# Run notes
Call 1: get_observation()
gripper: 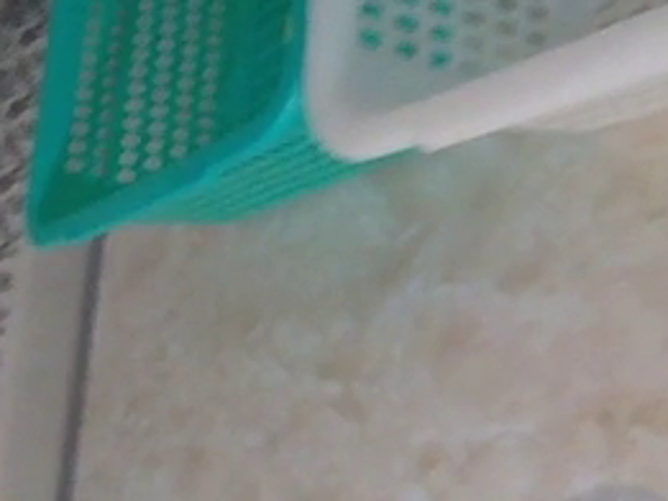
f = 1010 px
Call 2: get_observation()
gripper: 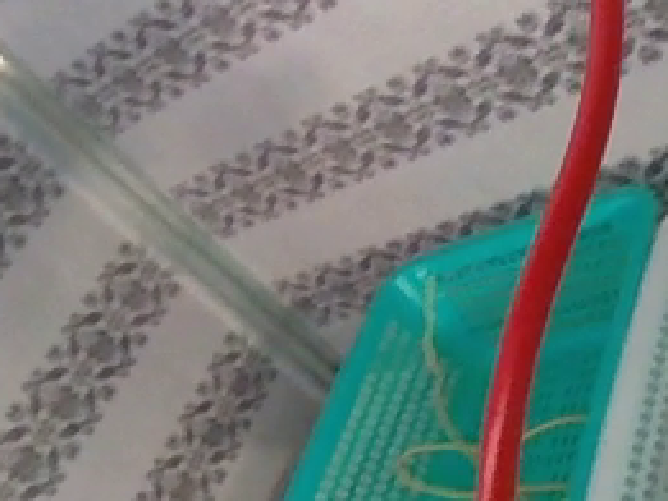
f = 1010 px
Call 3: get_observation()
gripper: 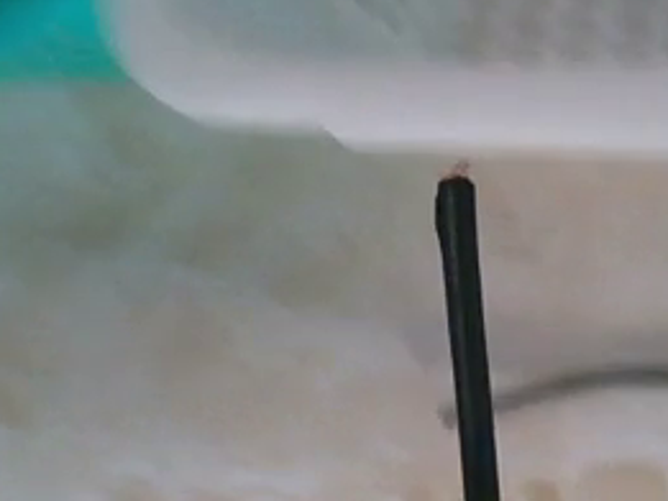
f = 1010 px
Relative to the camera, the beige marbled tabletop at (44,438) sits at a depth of 344 millimeters.
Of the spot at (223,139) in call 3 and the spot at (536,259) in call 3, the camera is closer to the spot at (536,259) in call 3.
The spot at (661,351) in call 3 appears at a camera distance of 265 millimeters.
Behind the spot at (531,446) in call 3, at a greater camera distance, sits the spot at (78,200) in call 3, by 91 millimeters.
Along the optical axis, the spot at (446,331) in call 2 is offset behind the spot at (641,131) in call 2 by 134 millimeters.
